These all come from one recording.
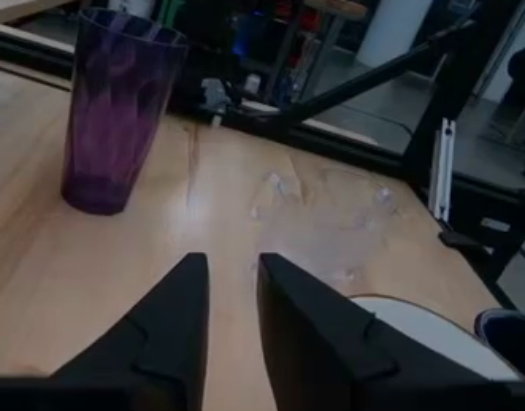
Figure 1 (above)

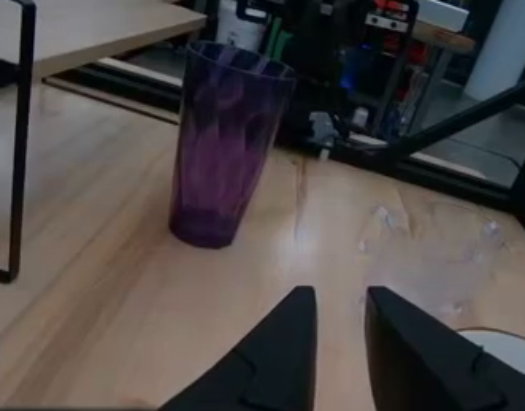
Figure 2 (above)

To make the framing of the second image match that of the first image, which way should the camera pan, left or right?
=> right
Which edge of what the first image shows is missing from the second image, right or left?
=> right
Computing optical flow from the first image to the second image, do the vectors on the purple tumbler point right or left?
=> right
